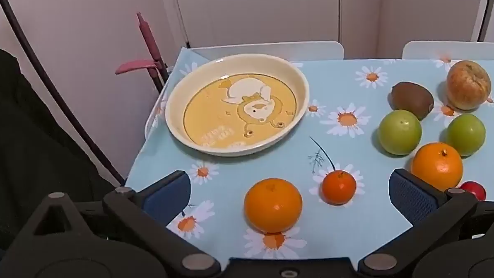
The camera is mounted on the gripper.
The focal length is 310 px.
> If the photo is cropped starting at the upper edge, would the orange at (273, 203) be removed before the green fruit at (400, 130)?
no
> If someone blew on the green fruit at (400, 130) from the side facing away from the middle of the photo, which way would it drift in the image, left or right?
left
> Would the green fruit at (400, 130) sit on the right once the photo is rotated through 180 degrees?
no
